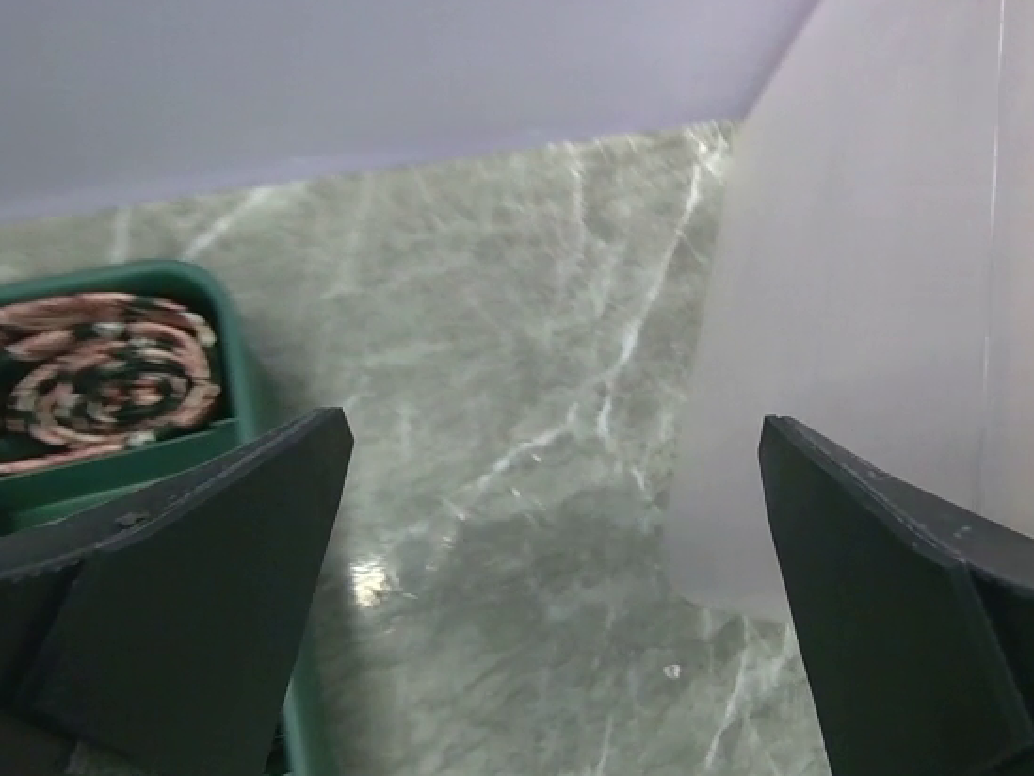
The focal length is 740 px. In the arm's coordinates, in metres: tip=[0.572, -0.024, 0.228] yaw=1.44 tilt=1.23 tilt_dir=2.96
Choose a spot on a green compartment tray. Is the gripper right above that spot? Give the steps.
Green compartment tray: pixel (16, 501)
Where the gripper would land: (505, 528)
Offset right in the picture ≈ -0.198 m
Offset up in the picture ≈ 0.001 m
Picture right, in the arm's axes = (cos(yaw), sin(yaw)) = (cos(1.44), sin(1.44)) = (0.130, 0.991)
Picture up, in the arm's axes = (-sin(yaw), cos(yaw)) = (-0.991, 0.130)
Move = offset right · picture right + offset up · picture up = -0.198 · (0.130, 0.991) + 0.001 · (-0.991, 0.130) = (-0.027, -0.196) m
New position = tip + move = (0.572, -0.024) + (-0.027, -0.196) = (0.545, -0.220) m
Distance to move = √((-0.027)² + (-0.196)²) = 0.198 m
Lined up (within 0.02 m)? 0.198 ≥ 0.02, so no
